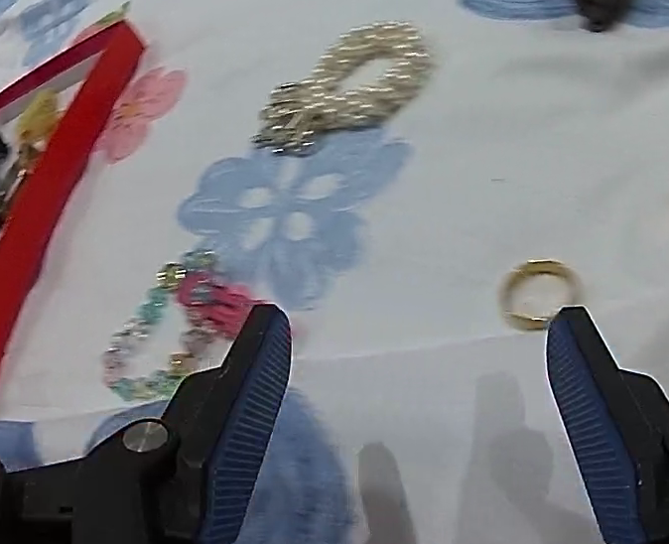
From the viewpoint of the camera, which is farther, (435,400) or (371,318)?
(371,318)

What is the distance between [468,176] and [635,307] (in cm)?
8.2

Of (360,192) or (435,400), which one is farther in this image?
(360,192)

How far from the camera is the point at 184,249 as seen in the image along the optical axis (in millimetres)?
268

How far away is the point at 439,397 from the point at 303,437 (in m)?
0.040

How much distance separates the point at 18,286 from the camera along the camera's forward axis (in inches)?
11.92

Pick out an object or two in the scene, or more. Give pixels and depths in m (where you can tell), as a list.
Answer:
- pearl bracelet (351, 84)
- gold ring (537, 292)
- red-rimmed tray (42, 203): 0.322 m
- pink clip (215, 302): 0.235 m

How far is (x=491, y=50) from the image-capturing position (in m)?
0.240

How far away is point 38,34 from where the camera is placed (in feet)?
1.751

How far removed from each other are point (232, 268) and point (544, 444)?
144mm

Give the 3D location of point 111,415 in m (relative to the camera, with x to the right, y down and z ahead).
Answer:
(-0.088, 0.058, 0.225)

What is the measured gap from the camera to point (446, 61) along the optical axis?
250 mm

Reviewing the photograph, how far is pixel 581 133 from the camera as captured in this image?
0.201 meters

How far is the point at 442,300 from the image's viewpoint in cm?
19.6

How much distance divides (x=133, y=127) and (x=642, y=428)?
337 millimetres

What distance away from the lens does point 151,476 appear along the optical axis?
79mm

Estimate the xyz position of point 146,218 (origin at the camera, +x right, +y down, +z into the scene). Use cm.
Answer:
(-9.4, -2.4, 29.4)

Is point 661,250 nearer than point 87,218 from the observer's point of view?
Yes
